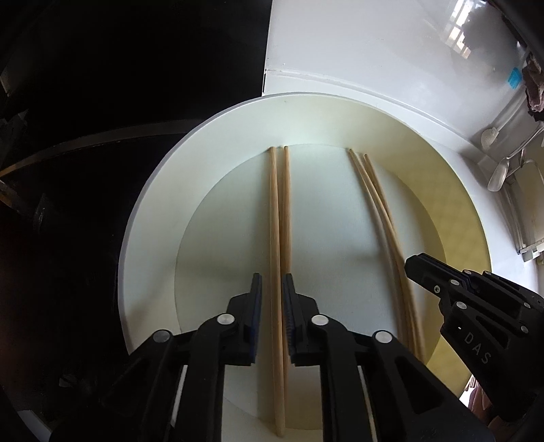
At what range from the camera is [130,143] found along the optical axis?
0.205 m

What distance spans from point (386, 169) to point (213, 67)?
204 mm

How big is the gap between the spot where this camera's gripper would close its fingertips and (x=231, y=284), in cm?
3.1

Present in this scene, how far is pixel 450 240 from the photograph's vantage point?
0.533 ft

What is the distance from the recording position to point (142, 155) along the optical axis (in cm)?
20.1

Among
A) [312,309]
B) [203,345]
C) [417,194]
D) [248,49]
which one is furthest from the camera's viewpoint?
[417,194]

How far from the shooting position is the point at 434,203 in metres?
0.173

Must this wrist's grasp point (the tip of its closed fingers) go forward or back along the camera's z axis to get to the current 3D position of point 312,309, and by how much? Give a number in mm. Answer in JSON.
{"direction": "back", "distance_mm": 44}

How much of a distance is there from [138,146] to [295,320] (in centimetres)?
25.5

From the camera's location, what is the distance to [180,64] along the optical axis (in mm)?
140

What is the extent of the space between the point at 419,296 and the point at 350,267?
82 millimetres

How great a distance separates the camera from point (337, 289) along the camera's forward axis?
14.7cm

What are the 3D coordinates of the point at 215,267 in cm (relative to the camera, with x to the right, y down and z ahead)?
(-4.0, 2.8, 14.3)

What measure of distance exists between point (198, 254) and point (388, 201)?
0.588 feet

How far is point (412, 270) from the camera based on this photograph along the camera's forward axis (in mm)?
130

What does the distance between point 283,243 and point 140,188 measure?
159 mm

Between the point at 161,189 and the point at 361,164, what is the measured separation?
0.592 feet

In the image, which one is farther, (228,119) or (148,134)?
(148,134)

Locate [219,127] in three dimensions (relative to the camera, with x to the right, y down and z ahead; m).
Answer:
(-0.036, -0.069, 0.129)

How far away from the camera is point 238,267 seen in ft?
0.477

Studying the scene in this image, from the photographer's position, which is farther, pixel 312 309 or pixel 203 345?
pixel 312 309

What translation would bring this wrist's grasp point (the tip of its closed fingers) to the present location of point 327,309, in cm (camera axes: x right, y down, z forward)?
(4.0, 2.5, 1.0)

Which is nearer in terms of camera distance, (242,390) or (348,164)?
(242,390)

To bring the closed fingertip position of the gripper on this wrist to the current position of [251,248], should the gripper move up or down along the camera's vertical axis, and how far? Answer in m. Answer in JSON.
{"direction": "up", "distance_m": 0.020}

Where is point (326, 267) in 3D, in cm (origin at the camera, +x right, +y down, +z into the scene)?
(4.1, 2.9, 15.2)

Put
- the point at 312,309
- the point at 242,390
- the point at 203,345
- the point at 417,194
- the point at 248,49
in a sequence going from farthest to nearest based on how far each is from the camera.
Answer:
the point at 417,194 > the point at 248,49 > the point at 242,390 > the point at 312,309 > the point at 203,345

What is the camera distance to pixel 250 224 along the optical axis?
0.158m
